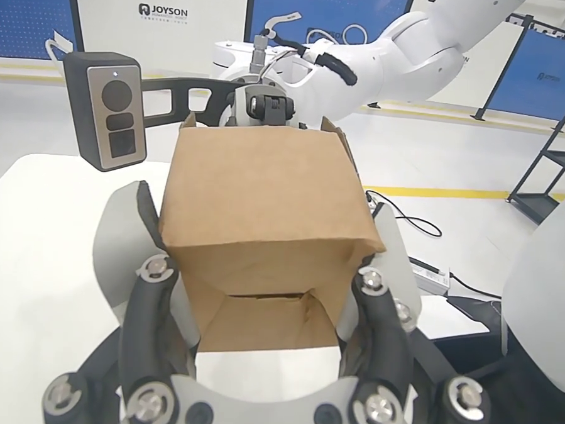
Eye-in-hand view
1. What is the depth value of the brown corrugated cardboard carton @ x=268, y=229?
Approximately 10.0 cm.
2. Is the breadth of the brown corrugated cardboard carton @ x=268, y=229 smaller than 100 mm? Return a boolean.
True
